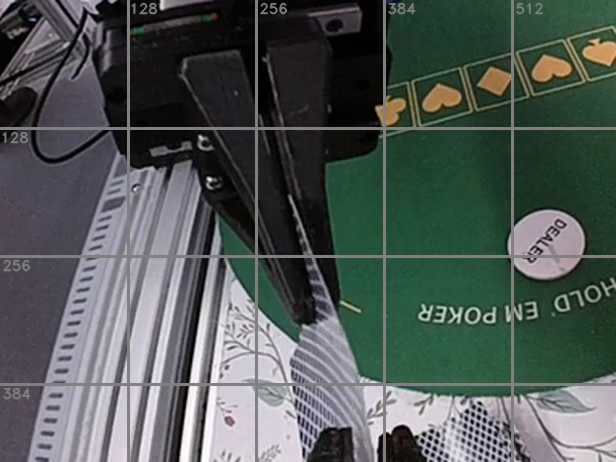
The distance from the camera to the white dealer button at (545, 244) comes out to 30.7 centimetres.
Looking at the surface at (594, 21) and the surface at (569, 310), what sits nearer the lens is the surface at (569, 310).
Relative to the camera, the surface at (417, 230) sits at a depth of 35.7 centimetres.
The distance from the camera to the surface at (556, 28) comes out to 40.3 centimetres.
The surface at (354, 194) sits 39.6 centimetres from the camera.
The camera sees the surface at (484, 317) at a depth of 30.4 centimetres.
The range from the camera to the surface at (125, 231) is 48.5 centimetres.
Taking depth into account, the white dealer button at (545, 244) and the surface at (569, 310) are 4.5 centimetres apart.
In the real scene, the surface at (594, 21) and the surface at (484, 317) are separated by 27.4 centimetres, point to point.
